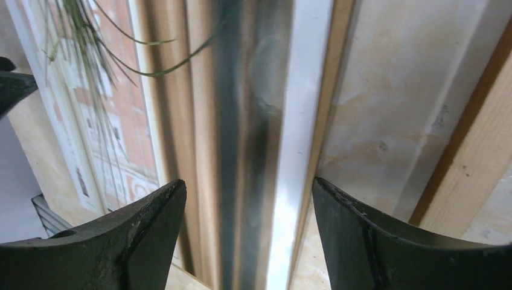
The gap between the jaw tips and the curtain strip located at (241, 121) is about 3.7 centimeters.
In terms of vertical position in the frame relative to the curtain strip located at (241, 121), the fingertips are further down.
